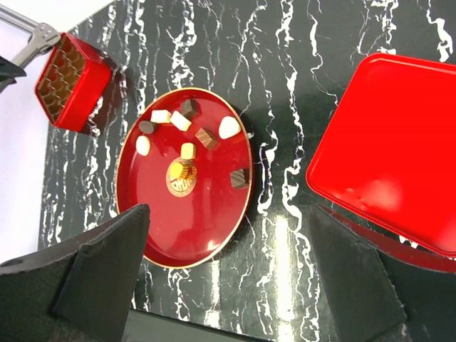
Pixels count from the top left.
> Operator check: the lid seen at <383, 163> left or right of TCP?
right
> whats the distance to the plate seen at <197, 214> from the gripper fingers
31.9 cm
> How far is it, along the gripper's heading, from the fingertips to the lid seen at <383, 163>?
13.7 cm
